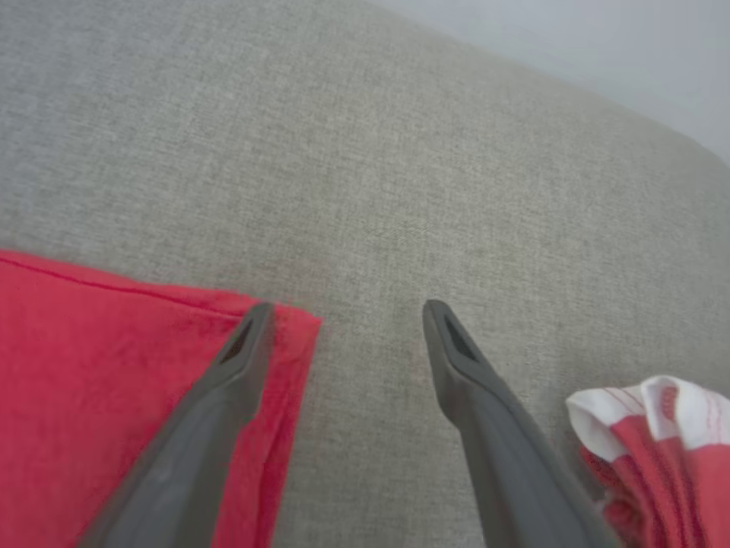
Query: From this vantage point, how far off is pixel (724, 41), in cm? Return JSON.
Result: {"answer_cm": 29.6}
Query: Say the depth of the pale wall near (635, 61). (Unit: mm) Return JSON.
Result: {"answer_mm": 326}
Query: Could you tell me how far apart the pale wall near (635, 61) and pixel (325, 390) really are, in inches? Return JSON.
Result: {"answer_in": 15.5}
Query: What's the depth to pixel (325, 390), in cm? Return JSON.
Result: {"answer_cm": 11.1}
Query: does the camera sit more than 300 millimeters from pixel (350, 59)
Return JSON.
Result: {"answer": false}
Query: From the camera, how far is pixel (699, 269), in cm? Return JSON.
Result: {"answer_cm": 19.1}
